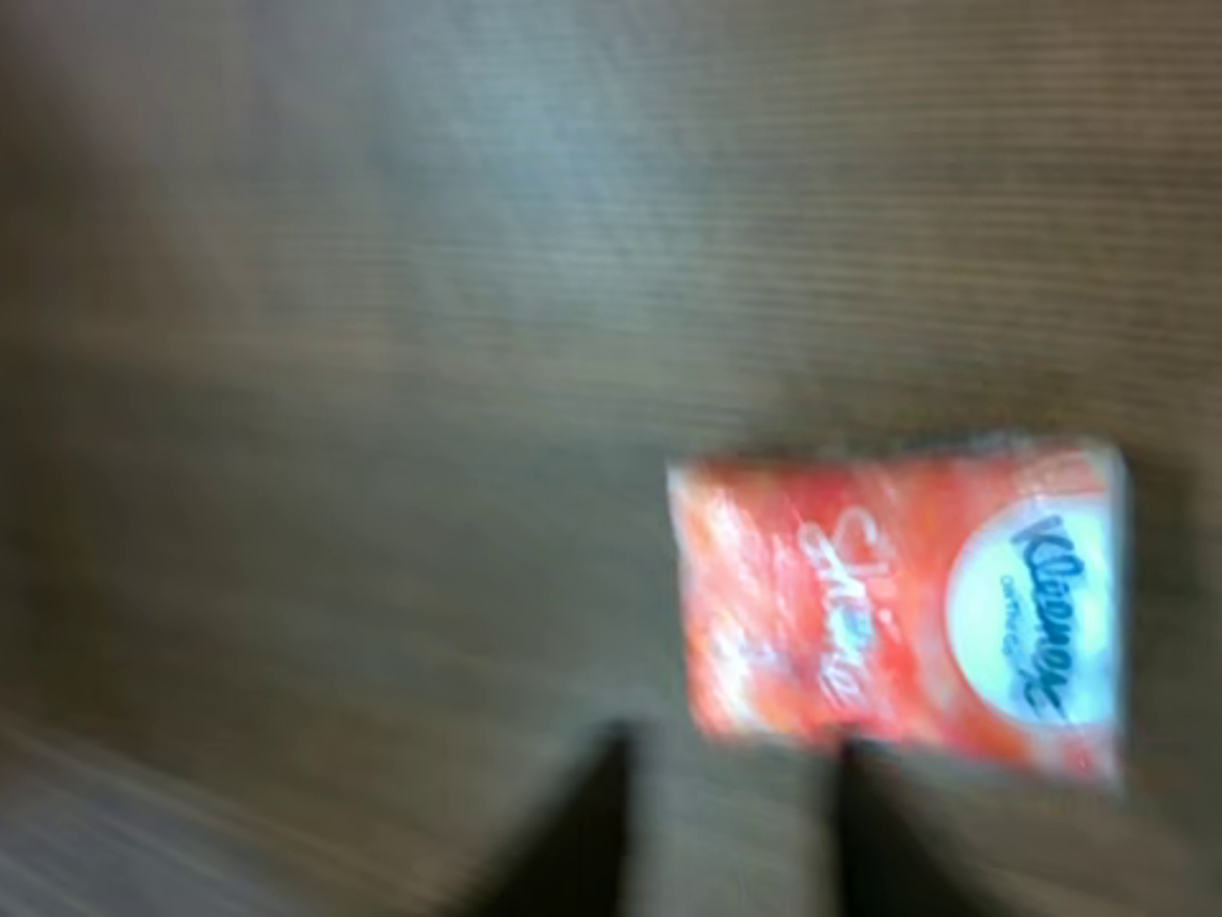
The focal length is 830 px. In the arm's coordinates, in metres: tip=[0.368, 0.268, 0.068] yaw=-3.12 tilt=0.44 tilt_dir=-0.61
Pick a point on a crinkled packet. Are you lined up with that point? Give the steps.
Crinkled packet: at (905, 576)
Going straight down, the gripper lands at: (834, 615)
Error right in the image ≈ 0.011 m
Error up in the image ≈ 0.008 m
Image right, in the arm's axes = (cos(yaw), sin(yaw)) = (cos(-3.12), sin(-3.12)) = (-1.000, -0.022)
Image up, in the arm's axes = (-sin(yaw), cos(yaw)) = (0.022, -1.000)
Move = error right × image right + error up × image up = 0.011 × (-1.000, -0.022) + 0.008 × (0.022, -1.000) = (-0.011, -0.008) m
Target = tip + move = (0.368, 0.268) + (-0.011, -0.008) = (0.357, 0.260) m
Distance to move = √((-0.011)² + (-0.008)²) = 0.014 m
Lined up (within 0.02 m)? 0.014 < 0.02, so yes
